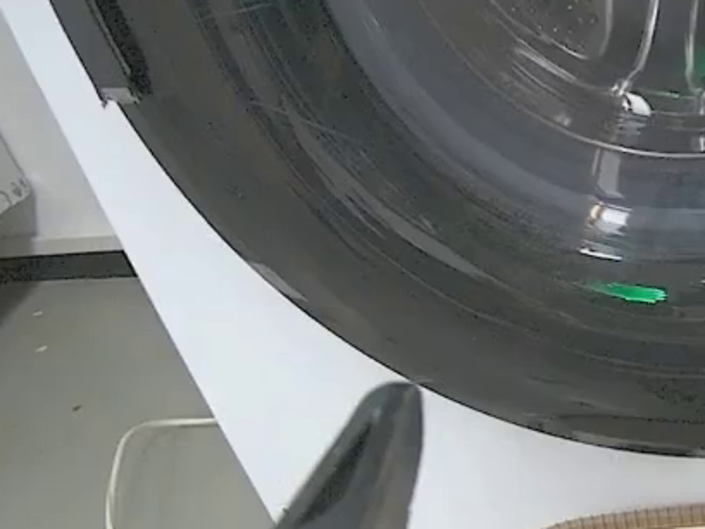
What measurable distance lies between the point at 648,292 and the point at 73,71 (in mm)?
280

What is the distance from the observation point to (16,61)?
121.0 cm

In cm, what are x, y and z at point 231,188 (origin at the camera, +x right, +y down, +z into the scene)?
(-5.0, -3.2, 40.8)

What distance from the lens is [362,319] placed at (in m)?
0.417

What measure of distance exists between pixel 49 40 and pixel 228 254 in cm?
12.2

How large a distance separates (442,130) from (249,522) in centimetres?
51.7

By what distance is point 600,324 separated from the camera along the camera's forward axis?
372 millimetres

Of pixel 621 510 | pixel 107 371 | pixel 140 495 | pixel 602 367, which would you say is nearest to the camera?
pixel 602 367

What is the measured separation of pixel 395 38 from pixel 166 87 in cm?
9.7

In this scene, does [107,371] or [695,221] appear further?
[107,371]

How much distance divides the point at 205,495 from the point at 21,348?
0.502m

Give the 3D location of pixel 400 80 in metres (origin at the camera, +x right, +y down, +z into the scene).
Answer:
(0.022, -0.083, 0.403)

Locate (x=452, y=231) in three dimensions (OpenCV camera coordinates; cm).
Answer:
(4.5, -1.5, 39.8)

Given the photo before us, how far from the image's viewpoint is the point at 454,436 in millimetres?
493

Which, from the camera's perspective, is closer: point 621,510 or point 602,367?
point 602,367

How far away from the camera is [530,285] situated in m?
0.387

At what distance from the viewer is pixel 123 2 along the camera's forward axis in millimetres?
382

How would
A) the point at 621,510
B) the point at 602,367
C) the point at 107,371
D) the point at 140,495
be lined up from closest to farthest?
1. the point at 602,367
2. the point at 621,510
3. the point at 140,495
4. the point at 107,371

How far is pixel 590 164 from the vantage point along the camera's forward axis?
1.325 feet

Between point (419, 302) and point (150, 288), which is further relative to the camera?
point (150, 288)

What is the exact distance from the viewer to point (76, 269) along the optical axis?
1.384m

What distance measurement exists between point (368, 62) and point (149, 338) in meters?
0.835

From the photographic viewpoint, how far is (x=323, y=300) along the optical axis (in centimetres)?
42.1
